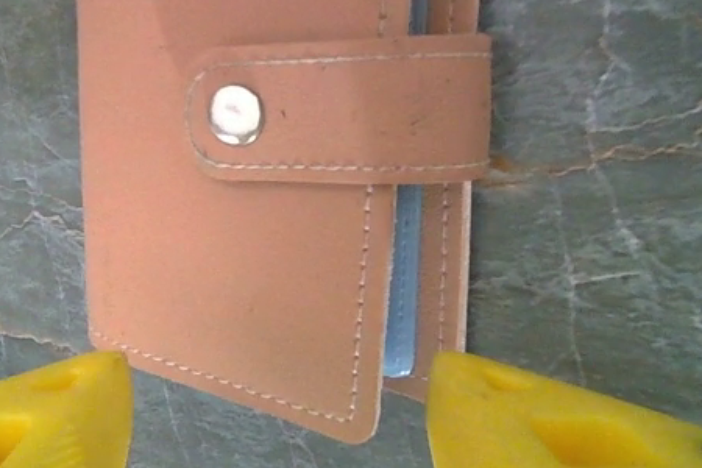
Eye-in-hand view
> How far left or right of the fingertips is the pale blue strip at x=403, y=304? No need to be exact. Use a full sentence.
Laterally, the pale blue strip at x=403, y=304 lies away from the gripper tips by 20 millimeters right.
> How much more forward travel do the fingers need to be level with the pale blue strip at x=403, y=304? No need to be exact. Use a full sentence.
To be level with the pale blue strip at x=403, y=304, the gripper must still advance 11 millimeters.
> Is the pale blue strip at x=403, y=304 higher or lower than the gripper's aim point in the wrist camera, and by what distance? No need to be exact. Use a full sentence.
In the gripper's frame, the pale blue strip at x=403, y=304 sits relative to its pointing line, up or down, at 5 millimeters up.
